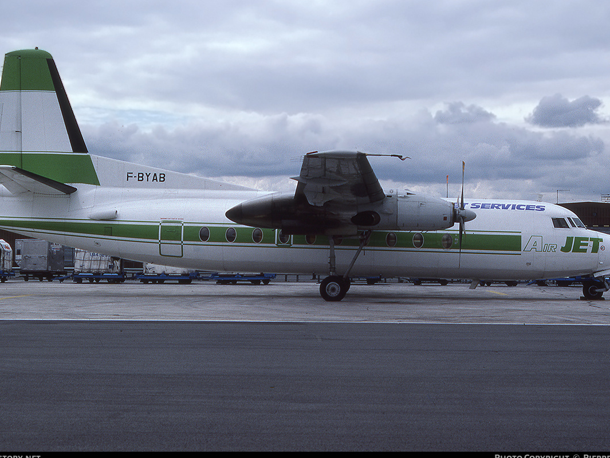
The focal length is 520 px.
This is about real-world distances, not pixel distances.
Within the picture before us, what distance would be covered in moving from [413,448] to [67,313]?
11.3 m

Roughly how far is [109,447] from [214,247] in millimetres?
14628

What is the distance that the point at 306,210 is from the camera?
17376mm

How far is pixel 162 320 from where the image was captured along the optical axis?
40.2 ft

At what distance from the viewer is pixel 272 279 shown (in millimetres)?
38857

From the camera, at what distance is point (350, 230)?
1776 centimetres

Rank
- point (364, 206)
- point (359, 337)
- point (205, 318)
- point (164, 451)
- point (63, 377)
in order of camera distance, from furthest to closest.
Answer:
1. point (364, 206)
2. point (205, 318)
3. point (359, 337)
4. point (63, 377)
5. point (164, 451)

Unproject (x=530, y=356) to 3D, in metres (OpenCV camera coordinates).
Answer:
(3.58, 2.02, 8.29)

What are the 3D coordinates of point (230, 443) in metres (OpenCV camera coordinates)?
(-0.65, 1.87, 4.59)

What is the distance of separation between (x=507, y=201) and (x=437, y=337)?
11.2m

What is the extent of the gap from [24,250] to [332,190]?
27575 mm

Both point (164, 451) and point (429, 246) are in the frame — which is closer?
point (164, 451)

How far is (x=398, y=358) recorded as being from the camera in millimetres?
8159

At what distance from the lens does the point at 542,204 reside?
19.4 meters

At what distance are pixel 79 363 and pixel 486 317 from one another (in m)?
9.76

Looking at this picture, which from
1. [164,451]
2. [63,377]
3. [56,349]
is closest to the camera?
[164,451]

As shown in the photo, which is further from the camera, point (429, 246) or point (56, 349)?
point (429, 246)

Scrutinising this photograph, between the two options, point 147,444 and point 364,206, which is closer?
point 147,444

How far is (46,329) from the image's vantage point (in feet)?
35.0

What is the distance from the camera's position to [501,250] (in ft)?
60.8

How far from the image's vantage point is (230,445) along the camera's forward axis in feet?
15.0

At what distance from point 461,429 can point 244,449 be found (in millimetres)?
2068

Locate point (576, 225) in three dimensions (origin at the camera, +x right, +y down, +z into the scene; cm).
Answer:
(997, -13, 1911)
